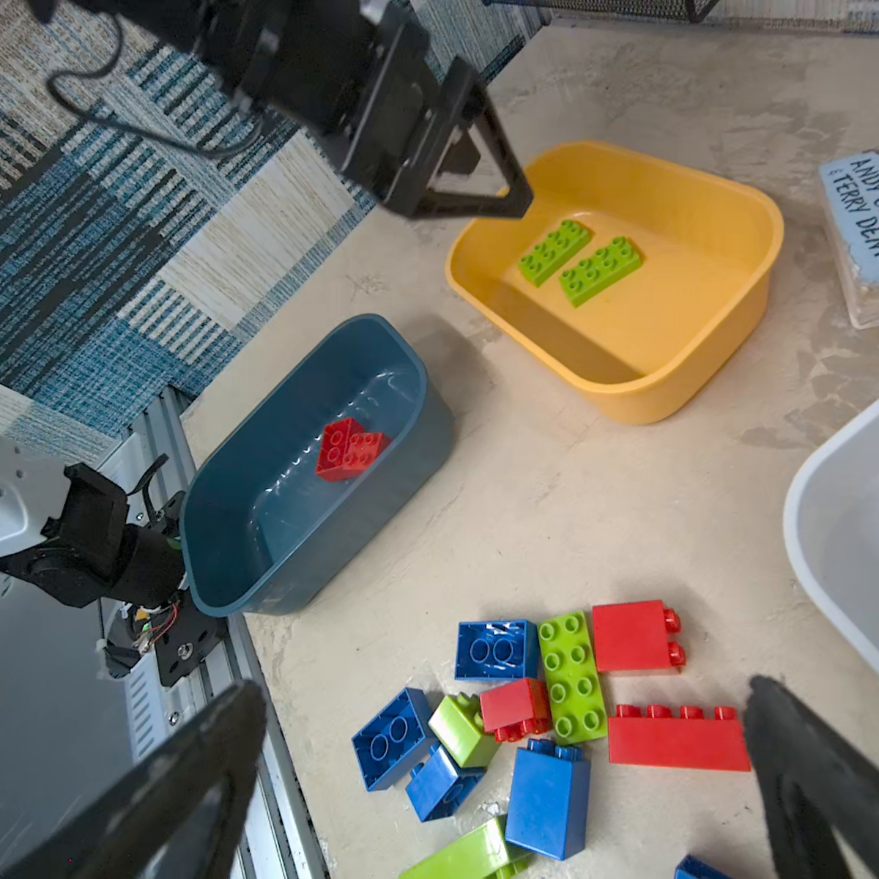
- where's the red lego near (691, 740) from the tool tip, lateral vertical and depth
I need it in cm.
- 9.0 centimetres to the right; 14.4 centimetres down; 9.2 centimetres forward
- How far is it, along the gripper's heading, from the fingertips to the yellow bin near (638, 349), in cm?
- 31.1 centimetres
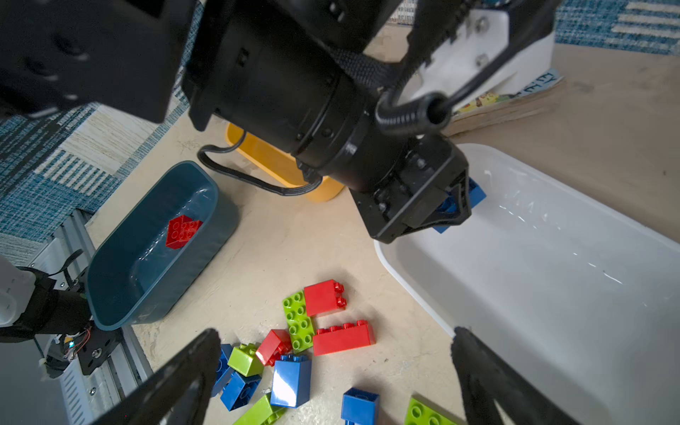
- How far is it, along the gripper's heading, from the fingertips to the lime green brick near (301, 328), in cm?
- 14.6 centimetres
